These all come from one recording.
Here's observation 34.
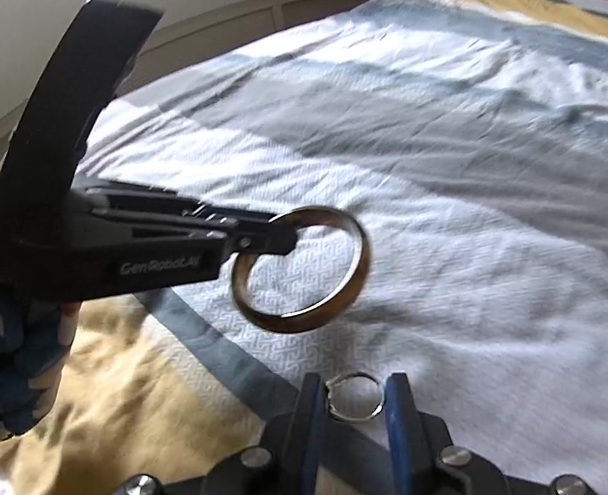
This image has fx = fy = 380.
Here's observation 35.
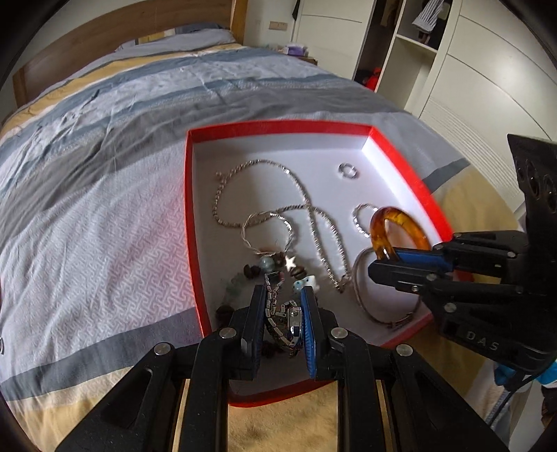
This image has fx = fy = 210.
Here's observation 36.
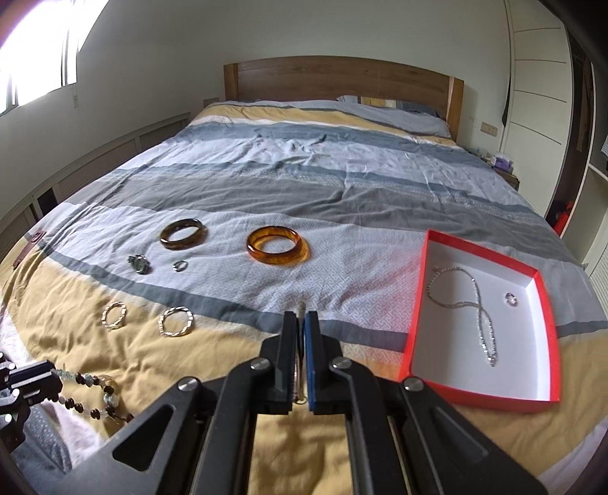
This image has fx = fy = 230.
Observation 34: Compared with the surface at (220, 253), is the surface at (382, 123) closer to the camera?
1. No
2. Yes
1. No
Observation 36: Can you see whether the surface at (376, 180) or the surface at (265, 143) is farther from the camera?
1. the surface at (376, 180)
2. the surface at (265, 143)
2. the surface at (265, 143)
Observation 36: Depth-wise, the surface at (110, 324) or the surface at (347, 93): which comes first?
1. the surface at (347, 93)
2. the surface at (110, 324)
2. the surface at (110, 324)
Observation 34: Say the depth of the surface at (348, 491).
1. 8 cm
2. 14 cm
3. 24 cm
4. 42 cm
2. 14 cm
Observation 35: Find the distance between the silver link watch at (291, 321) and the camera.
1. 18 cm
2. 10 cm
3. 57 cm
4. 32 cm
2. 10 cm
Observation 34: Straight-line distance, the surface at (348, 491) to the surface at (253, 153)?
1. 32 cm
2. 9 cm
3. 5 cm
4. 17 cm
1. 32 cm
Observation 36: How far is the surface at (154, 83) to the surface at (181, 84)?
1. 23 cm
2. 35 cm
2. 35 cm
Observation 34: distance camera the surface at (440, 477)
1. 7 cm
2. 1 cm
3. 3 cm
1. 7 cm
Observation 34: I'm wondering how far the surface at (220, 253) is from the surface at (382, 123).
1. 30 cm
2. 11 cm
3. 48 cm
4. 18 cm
1. 30 cm
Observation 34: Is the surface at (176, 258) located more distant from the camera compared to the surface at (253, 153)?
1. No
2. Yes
1. No
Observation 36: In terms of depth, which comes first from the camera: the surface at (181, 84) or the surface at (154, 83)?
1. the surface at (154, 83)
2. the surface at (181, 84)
1. the surface at (154, 83)
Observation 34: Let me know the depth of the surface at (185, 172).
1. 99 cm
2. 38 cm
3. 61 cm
2. 38 cm
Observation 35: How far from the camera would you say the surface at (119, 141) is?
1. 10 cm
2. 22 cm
2. 22 cm
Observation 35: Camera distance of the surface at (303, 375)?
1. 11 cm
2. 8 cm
1. 11 cm
